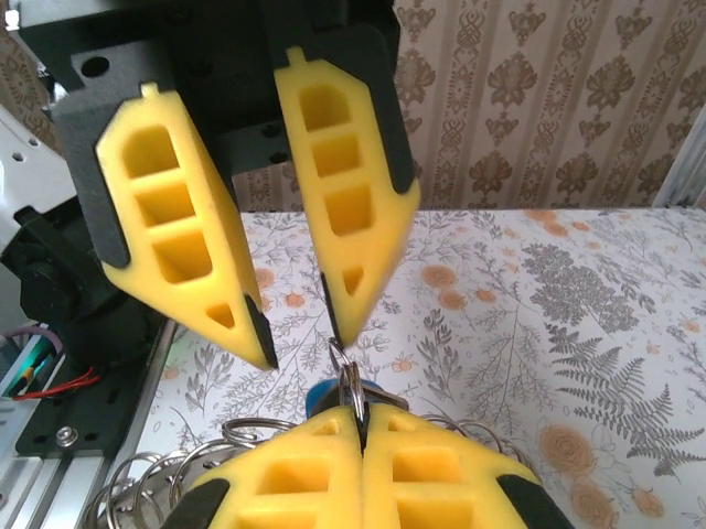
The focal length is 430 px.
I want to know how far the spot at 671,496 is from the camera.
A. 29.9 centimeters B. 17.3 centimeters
A. 29.9 centimeters
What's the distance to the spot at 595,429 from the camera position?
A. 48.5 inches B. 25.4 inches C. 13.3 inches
C. 13.3 inches
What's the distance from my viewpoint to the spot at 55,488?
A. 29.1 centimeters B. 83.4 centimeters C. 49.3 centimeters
A. 29.1 centimeters
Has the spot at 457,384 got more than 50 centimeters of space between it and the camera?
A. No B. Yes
A. No
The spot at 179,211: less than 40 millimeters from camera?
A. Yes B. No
B. No
